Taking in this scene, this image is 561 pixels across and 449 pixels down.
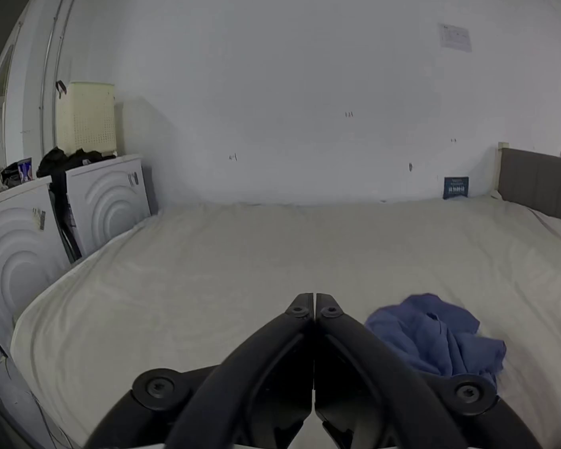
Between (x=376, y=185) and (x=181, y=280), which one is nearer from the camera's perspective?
(x=181, y=280)

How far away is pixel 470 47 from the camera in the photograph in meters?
0.681

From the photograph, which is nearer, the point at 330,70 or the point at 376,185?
the point at 330,70

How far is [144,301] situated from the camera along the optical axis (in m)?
0.494

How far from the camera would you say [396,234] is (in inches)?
28.28

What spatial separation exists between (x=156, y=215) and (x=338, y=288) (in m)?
1.015

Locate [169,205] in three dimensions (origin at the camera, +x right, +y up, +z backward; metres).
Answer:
(-0.755, 0.109, -1.427)

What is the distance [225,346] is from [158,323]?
17.5cm

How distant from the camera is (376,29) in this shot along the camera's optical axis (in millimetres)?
797

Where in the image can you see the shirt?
(439, 335)

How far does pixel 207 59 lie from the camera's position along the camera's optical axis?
3.374 feet

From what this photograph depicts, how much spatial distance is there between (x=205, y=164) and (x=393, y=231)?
3.505ft

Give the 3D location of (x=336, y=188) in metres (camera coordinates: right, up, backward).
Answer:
(0.299, 0.189, -1.167)

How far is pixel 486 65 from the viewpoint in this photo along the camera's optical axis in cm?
69.2

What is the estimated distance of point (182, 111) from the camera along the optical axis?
117.6 cm

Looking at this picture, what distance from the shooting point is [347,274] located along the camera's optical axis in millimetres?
549

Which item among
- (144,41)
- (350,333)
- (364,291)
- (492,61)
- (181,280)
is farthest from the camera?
(144,41)

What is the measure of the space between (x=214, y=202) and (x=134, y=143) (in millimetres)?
777
